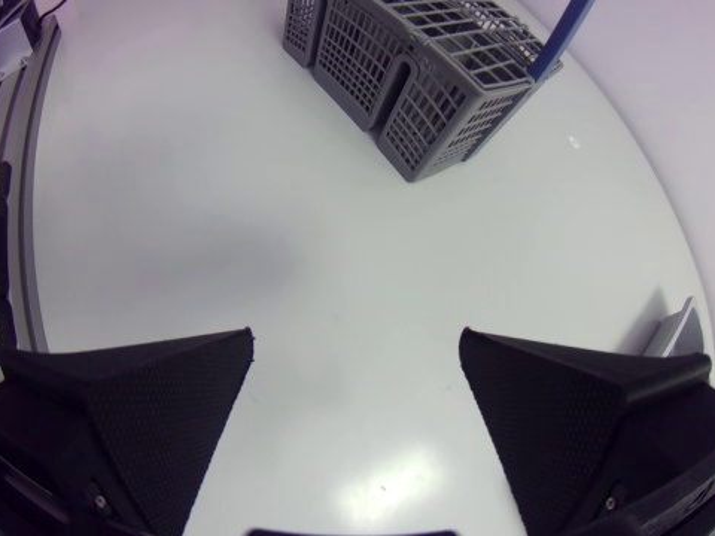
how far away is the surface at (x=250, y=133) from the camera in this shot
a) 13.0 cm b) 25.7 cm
b
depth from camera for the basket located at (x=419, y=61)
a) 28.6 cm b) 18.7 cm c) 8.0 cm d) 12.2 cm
b
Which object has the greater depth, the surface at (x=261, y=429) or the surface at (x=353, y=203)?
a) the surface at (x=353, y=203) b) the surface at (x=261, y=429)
a
